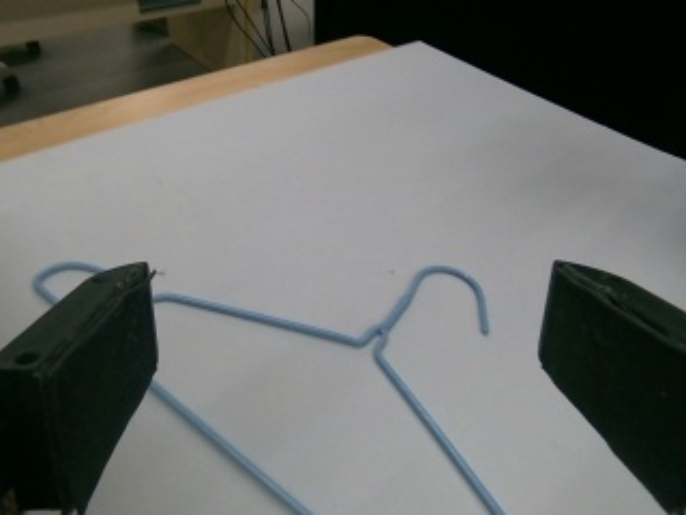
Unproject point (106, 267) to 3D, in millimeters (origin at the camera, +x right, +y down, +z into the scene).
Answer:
(-162, 7, 304)

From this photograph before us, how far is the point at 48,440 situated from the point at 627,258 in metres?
0.411

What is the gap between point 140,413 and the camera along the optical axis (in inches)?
9.36

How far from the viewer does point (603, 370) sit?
0.267ft

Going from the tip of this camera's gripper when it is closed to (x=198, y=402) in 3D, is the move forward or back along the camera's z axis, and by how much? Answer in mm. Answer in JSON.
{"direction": "forward", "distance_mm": 134}

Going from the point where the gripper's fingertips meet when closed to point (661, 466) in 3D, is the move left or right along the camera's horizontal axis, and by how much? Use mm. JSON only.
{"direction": "right", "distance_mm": 47}

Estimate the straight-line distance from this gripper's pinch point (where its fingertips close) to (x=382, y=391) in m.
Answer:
0.172

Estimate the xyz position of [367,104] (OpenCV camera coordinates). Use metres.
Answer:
(0.026, -0.167, 0.511)

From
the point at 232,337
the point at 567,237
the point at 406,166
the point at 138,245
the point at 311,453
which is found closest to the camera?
the point at 311,453

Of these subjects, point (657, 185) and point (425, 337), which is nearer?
point (425, 337)

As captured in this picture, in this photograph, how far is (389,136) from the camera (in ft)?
1.536

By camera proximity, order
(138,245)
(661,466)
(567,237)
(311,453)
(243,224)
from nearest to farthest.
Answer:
1. (661,466)
2. (311,453)
3. (138,245)
4. (243,224)
5. (567,237)

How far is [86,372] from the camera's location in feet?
0.221

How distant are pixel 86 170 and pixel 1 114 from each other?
1.471 meters

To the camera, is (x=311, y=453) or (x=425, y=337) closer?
(x=311, y=453)

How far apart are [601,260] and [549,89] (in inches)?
25.49

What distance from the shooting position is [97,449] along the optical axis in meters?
0.071

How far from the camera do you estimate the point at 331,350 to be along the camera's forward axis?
11.17 inches

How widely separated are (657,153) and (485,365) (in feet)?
1.166

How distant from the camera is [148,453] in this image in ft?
0.736

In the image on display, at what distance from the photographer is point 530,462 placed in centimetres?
25.2

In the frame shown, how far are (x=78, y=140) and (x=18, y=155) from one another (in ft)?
0.203

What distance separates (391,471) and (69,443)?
0.203m

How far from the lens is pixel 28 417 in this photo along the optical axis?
2.30 inches

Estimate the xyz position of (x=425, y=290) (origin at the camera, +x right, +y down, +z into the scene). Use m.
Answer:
(0.056, 0.023, 0.329)

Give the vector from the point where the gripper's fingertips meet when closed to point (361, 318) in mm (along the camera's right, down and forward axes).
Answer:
(12, 32, 190)
